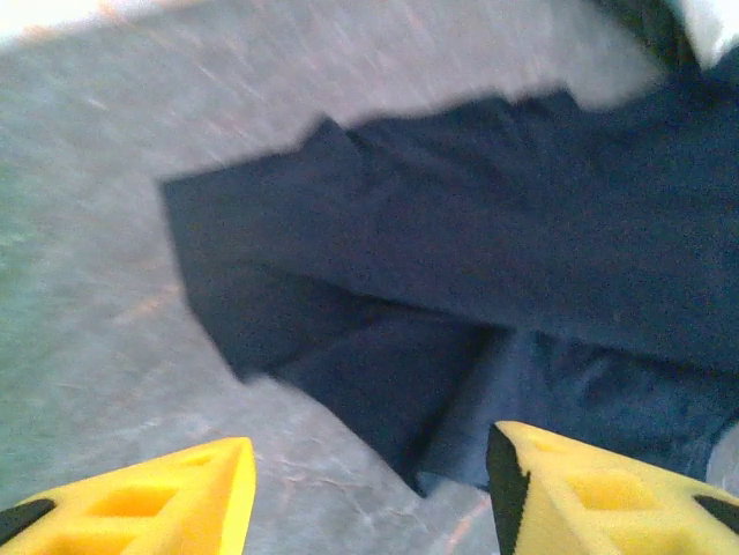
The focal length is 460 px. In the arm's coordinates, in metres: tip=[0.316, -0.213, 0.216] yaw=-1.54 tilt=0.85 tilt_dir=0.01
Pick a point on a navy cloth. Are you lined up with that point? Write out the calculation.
Navy cloth: pixel (478, 263)
Going straight down, the gripper lands at: (366, 460)
Offset right in the image ≈ 0.078 m
Offset up in the image ≈ 0.127 m
Image right, in the arm's axes = (cos(yaw), sin(yaw)) = (cos(-1.54), sin(-1.54)) = (0.031, -1.000)
Image up, in the arm's axes = (-sin(yaw), cos(yaw)) = (1.000, 0.031)
Move = offset right * image right + offset up * image up = 0.078 * (0.031, -1.000) + 0.127 * (1.000, 0.031) = (0.129, -0.074) m
Target = tip + move = (0.316, -0.213) + (0.129, -0.074) = (0.445, -0.287) m
Length of the move = sqrt(0.129^2 + (-0.074)^2) = 0.149 m
Lined up (within 0.02 m)? 0.149 >= 0.02, so no
